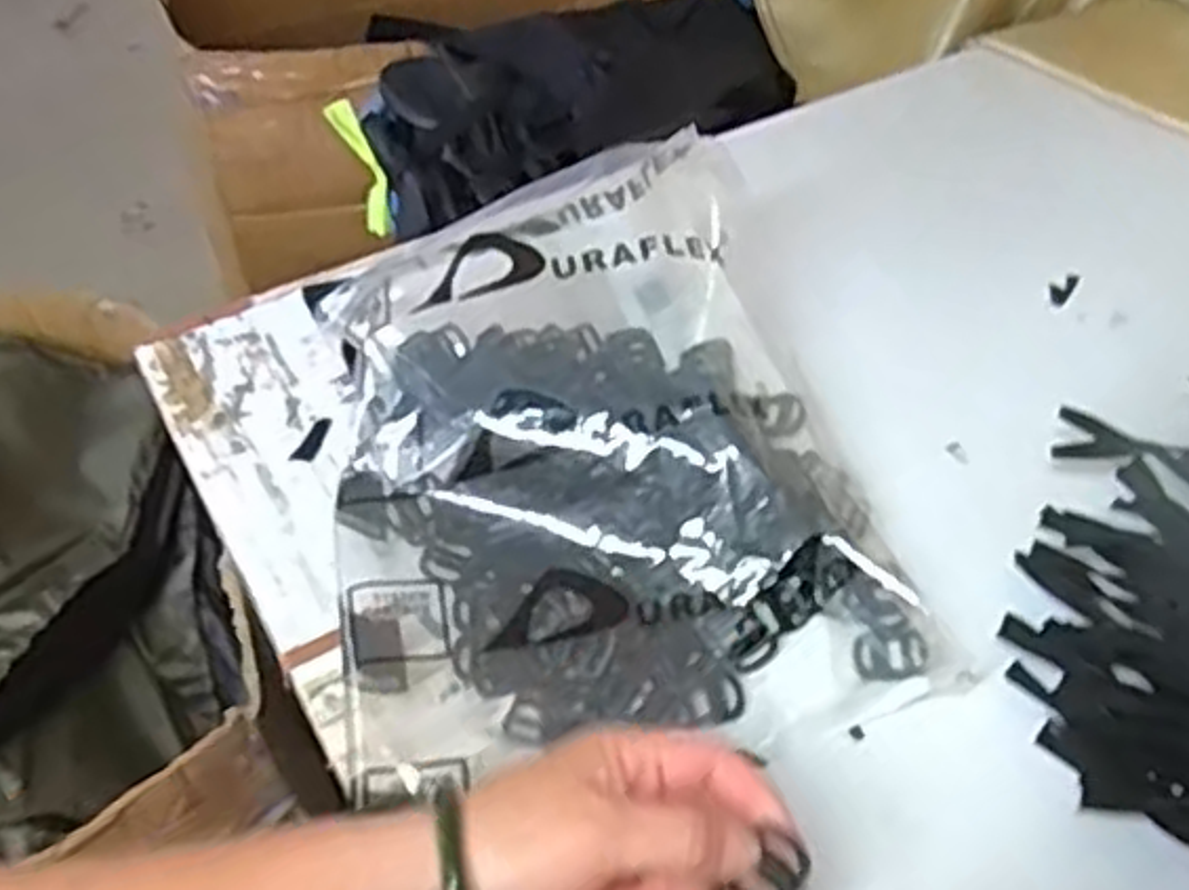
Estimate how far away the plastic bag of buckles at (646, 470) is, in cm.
60.8
